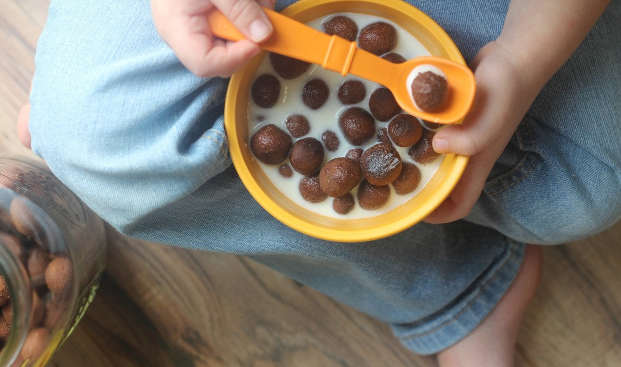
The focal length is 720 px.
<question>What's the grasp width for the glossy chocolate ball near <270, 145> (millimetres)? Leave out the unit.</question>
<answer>20</answer>
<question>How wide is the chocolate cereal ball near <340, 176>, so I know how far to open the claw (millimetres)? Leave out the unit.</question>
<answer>22</answer>
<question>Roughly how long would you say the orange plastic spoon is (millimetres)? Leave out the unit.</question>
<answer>126</answer>
